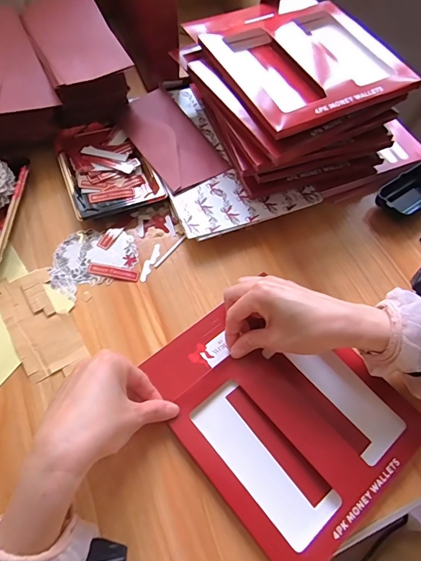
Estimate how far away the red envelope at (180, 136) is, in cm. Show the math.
Edges: (136, 99), (202, 182)
True span ≈ 14.4 cm
Span in pixels = √((202 − 136)² + (182 − 99)²) = 106 px
Focal length ≈ 390 px
Distance = focal length × true span ÷ span in pixels = 390 × 14.4 ÷ 106 = 53.0 cm
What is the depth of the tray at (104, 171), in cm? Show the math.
Edges: (72, 205), (160, 179)
True span ≈ 12.2 cm
Span in pixels = √((160 − 72)² + (205 − 179)²) = 92 px
Distance = focal length × true span ÷ span in pixels = 390 × 12.2 ÷ 92 = 51.7 cm
